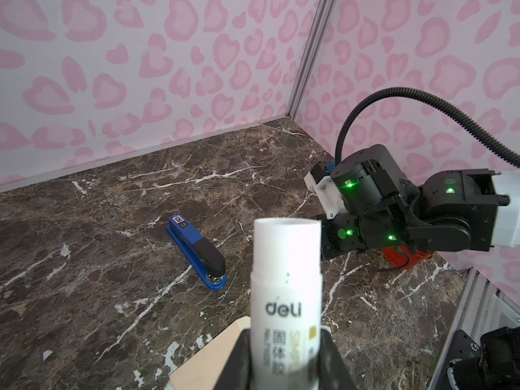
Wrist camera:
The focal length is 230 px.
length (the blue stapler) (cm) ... 15
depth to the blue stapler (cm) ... 38
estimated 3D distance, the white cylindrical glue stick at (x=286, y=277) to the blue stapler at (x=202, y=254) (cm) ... 33
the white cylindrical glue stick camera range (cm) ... 7
